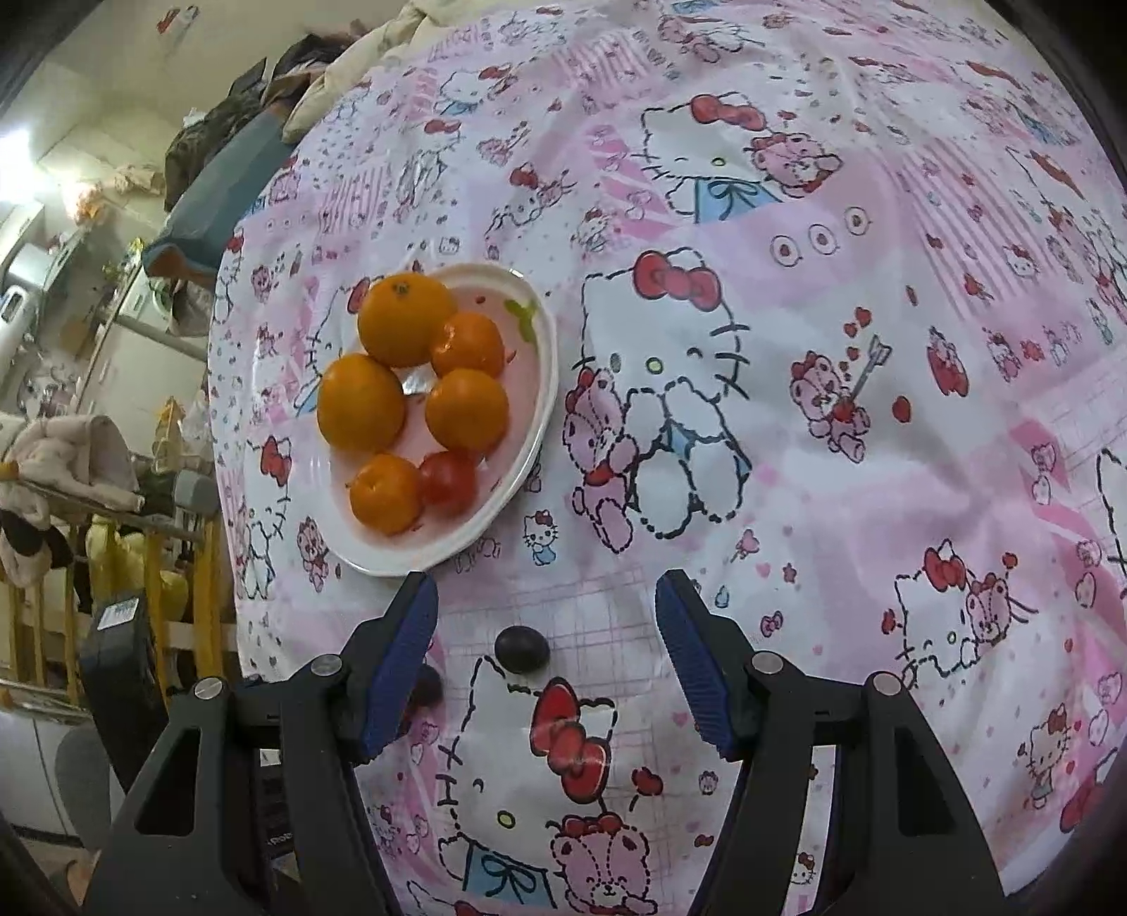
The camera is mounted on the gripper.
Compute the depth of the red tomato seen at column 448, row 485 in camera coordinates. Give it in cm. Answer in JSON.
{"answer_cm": 21.0}
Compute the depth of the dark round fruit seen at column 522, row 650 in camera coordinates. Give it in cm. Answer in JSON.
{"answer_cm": 17.9}
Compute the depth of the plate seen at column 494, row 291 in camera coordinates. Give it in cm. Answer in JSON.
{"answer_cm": 24.2}
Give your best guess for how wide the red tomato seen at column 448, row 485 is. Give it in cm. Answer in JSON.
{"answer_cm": 2.9}
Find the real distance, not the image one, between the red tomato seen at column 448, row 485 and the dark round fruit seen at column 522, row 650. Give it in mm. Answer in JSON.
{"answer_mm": 87}
